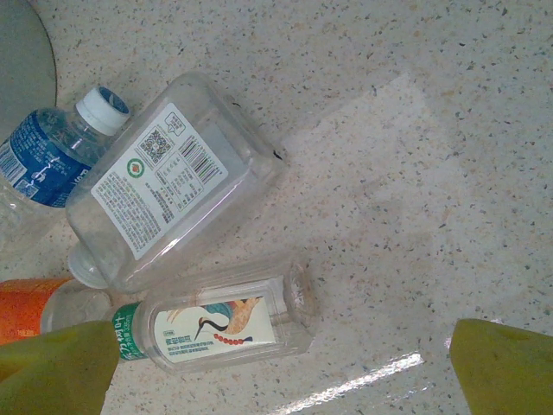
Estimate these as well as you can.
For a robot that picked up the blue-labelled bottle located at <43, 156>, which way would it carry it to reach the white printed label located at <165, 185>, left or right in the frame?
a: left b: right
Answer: b
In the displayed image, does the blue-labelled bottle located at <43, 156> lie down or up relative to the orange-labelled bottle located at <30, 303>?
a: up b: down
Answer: a
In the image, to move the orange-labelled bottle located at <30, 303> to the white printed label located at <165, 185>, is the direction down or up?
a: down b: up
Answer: b
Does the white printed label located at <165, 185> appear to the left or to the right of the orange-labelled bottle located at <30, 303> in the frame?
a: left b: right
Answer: b
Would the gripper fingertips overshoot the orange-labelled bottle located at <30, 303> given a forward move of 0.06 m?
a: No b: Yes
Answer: a
